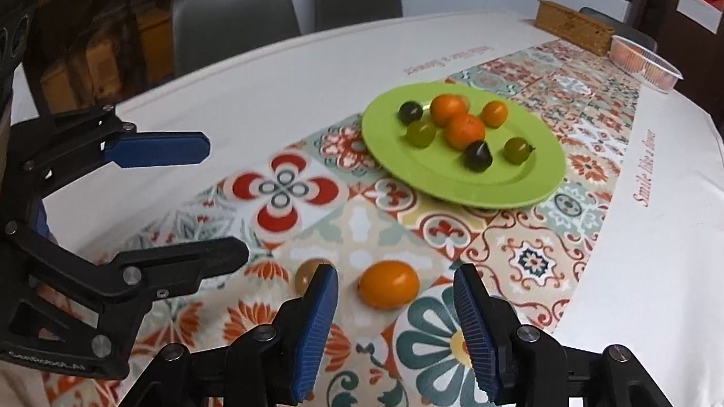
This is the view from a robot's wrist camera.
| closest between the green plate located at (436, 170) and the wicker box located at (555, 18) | green plate |
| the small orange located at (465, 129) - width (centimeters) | 4.0 |
